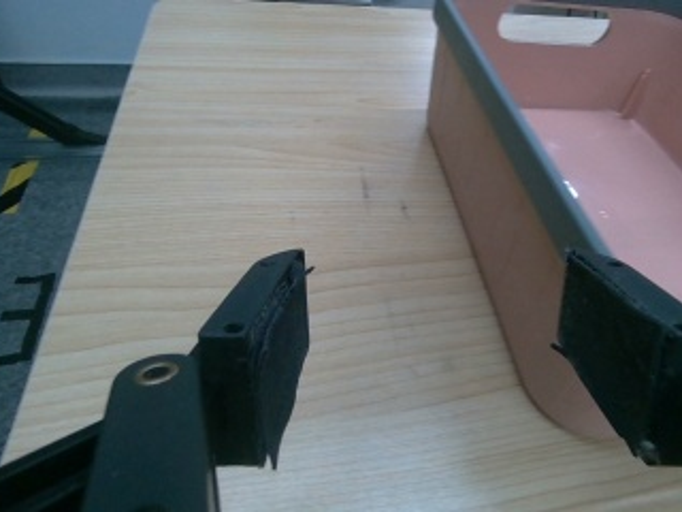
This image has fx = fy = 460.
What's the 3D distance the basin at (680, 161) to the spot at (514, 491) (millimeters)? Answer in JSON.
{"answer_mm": 269}

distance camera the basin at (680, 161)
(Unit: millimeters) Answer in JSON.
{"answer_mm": 300}

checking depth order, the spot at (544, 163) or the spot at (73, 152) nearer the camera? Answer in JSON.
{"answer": "spot at (544, 163)"}

